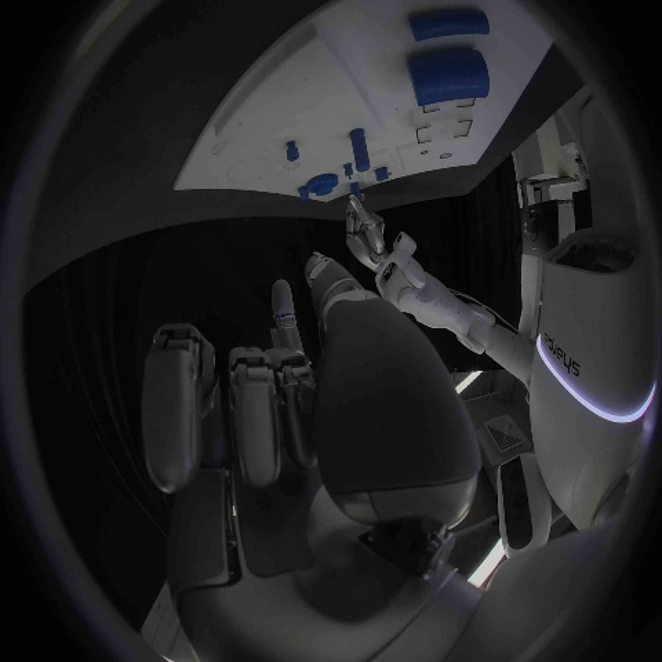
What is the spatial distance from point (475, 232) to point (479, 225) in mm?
61

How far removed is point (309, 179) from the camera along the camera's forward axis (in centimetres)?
30.1

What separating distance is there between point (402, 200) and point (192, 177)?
0.703 metres

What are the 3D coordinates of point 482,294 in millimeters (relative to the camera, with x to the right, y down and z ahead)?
(1198, -216, 1128)

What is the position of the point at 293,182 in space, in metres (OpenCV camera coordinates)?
(-0.061, -0.214, 0.295)

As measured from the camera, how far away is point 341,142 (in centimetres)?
17.8

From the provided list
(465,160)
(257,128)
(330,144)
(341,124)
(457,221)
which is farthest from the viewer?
(457,221)

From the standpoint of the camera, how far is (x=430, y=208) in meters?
1.043

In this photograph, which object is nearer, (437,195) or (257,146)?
(257,146)

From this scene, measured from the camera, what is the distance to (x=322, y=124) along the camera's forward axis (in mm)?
140

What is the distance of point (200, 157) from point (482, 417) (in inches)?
120.60

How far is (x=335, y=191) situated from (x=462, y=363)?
55.73 inches

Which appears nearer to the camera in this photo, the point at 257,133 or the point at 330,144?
the point at 257,133

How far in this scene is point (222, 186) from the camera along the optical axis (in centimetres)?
22.2

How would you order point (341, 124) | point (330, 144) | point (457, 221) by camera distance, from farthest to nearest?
point (457, 221) → point (330, 144) → point (341, 124)

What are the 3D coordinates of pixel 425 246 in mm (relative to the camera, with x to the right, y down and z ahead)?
(667, -450, 1104)

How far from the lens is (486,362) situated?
1175 millimetres

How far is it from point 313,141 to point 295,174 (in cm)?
11.4

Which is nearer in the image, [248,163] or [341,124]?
[341,124]

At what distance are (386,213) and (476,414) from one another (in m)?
2.422

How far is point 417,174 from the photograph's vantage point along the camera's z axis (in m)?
0.352

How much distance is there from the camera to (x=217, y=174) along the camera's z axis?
184mm

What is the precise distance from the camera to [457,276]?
1158 mm
